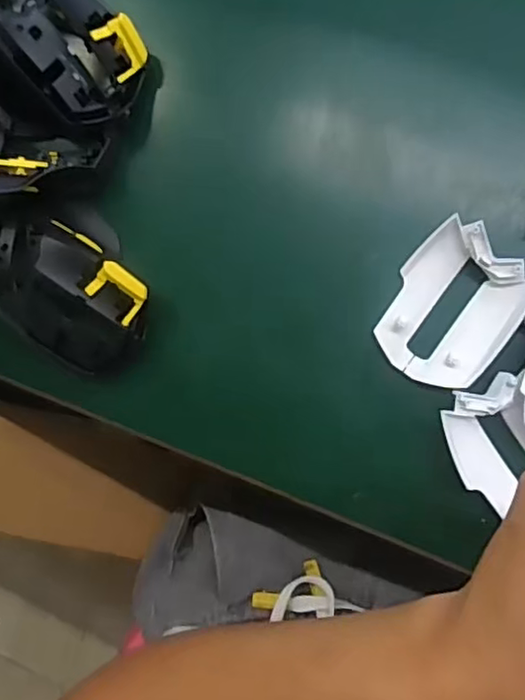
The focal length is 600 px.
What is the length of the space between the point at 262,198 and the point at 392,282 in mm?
88

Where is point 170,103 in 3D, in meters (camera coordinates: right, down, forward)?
(-0.054, -0.143, 0.340)

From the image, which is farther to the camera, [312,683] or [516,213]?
[516,213]

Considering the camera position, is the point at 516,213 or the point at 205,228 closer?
the point at 516,213

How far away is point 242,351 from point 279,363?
0.87 inches

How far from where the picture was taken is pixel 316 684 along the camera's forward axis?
246mm

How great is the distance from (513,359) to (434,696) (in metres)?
0.158

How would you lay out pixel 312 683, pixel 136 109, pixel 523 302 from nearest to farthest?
1. pixel 312 683
2. pixel 523 302
3. pixel 136 109

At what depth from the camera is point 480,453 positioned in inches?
11.94

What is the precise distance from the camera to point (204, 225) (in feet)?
1.119

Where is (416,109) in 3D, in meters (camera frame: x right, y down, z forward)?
(0.085, -0.133, 0.326)

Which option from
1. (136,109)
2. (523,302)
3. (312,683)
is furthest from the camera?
(136,109)

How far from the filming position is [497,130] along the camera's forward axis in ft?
1.042

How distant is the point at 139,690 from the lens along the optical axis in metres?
0.299

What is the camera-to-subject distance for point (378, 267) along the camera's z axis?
1.051 ft

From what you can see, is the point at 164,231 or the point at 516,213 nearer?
the point at 516,213

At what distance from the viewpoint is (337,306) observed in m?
0.328

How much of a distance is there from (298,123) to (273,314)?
11.0cm

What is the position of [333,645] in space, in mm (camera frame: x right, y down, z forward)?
(28, 117, 252)

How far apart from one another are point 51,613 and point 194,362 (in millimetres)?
913

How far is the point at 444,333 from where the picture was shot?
314 millimetres

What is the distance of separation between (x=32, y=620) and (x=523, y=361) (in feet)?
3.378

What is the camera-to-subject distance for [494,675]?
0.199m
